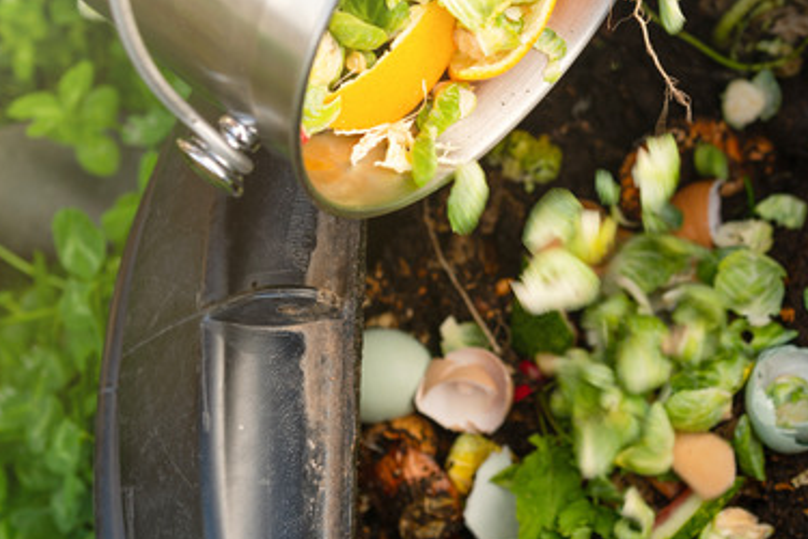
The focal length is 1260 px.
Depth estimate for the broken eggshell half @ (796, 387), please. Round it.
Roughly 21 in from the viewpoint.
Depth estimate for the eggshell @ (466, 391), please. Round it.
Roughly 21 in from the viewpoint.
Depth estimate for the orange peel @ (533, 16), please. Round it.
Roughly 16 in from the viewpoint.
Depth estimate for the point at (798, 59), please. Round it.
Roughly 24 in from the viewpoint.
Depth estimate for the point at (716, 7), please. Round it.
Roughly 24 in from the viewpoint.
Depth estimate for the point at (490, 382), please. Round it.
Roughly 21 in from the viewpoint.
